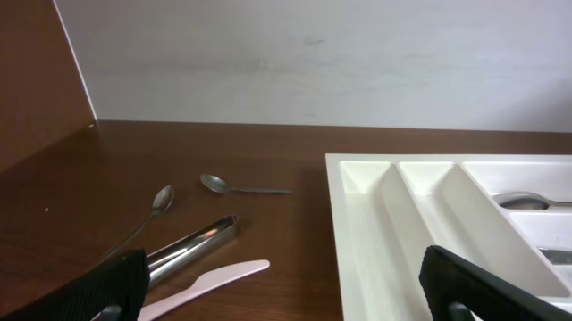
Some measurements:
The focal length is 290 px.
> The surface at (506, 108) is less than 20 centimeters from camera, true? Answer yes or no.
no
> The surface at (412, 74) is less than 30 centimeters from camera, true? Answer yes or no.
no
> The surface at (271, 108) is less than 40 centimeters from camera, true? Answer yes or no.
no
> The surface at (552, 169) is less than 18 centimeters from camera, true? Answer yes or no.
no
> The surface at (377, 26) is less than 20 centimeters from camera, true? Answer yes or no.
no
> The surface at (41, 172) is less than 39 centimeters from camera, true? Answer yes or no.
no
